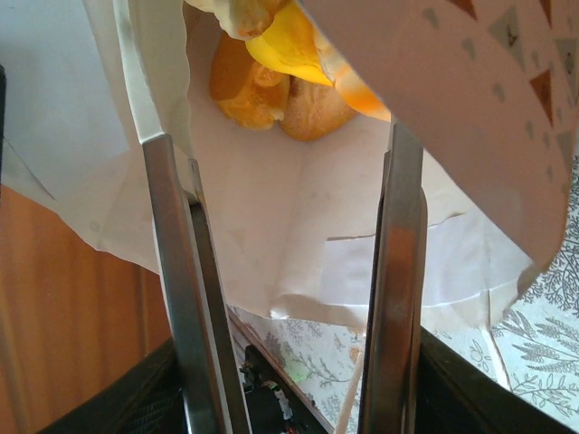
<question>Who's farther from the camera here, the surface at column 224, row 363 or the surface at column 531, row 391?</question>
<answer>The surface at column 531, row 391 is the more distant one.</answer>
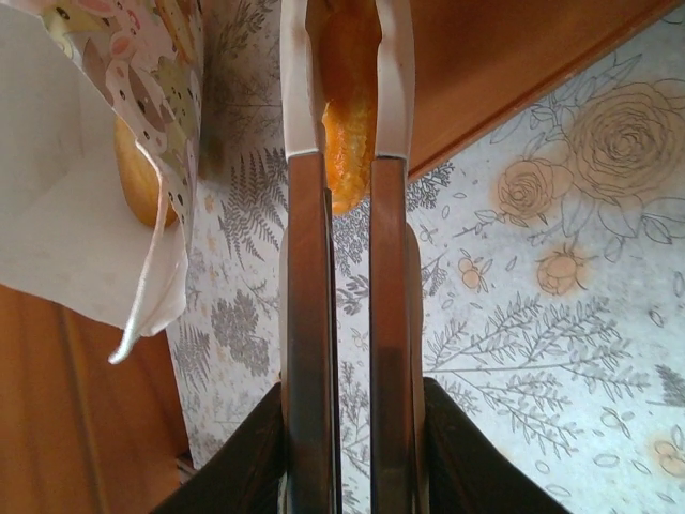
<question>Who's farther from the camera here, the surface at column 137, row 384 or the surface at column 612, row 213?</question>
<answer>The surface at column 137, row 384 is the more distant one.</answer>
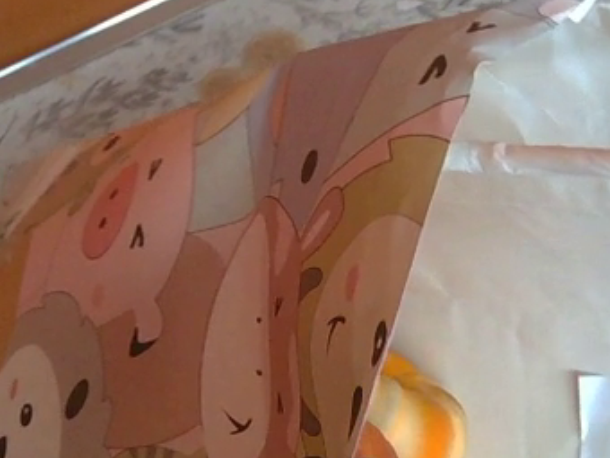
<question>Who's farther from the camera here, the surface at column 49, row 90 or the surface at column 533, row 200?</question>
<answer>The surface at column 49, row 90 is the more distant one.</answer>
